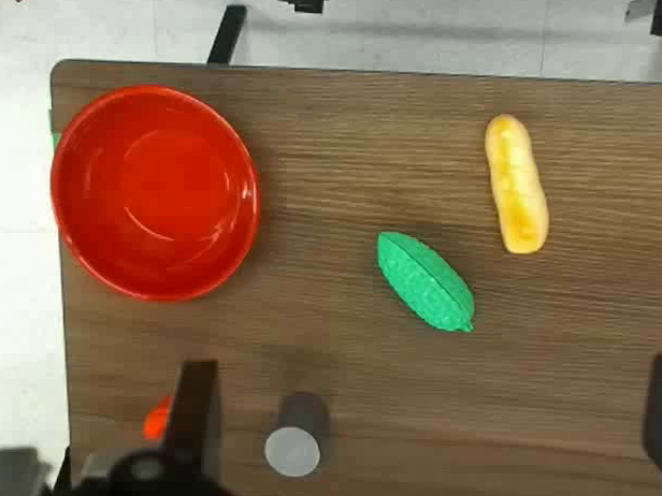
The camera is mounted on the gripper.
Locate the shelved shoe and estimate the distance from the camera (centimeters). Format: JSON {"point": null, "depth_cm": null}
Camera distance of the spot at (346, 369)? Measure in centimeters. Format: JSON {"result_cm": 64.7}
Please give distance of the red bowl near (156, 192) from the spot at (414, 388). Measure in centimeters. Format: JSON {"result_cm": 26.2}
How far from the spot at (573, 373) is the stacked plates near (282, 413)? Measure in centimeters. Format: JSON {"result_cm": null}
